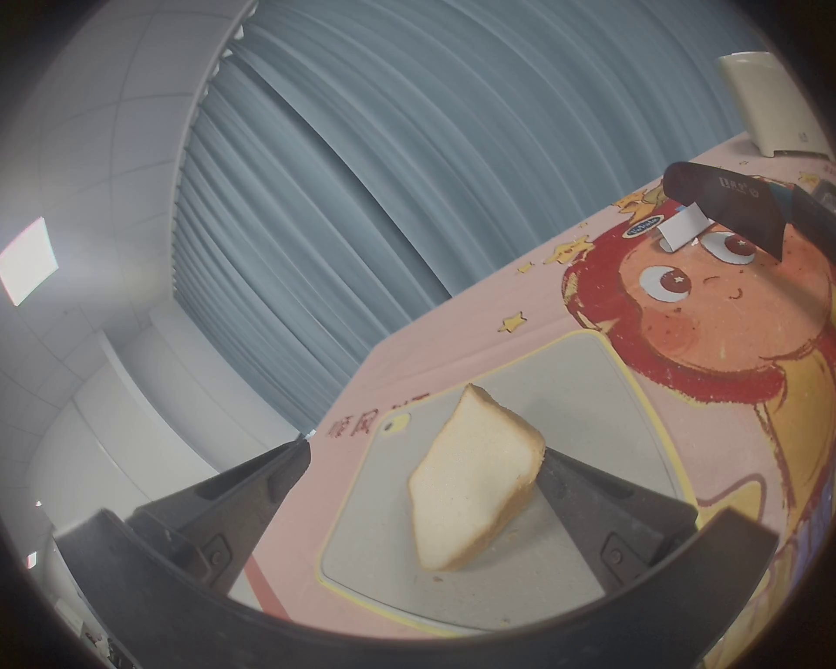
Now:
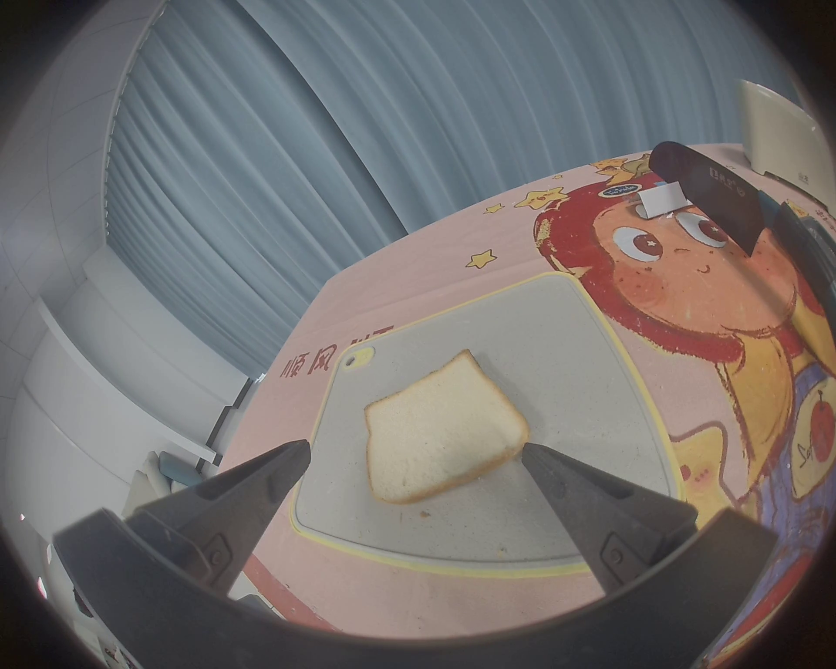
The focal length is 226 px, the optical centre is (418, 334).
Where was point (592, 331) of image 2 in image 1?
[618, 391]
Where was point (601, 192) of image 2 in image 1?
[625, 233]
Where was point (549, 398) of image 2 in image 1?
hidden
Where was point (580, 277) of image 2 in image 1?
[607, 332]
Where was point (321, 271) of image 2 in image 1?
[373, 337]
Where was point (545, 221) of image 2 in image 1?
[572, 275]
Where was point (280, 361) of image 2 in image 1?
[327, 421]
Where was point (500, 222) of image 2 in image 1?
[530, 282]
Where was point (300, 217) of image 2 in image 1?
[352, 287]
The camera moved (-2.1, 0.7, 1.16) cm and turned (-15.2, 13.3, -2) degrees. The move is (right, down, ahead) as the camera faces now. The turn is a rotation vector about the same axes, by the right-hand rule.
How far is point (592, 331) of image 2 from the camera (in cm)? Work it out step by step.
Match in image 1: (618, 391)
Lens distortion: too large to triangulate
Estimated depth ≈ 12.1 cm
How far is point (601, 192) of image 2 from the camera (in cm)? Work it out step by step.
Match in image 1: (625, 233)
Lens distortion: too large to triangulate
Estimated depth ≈ 21.3 cm
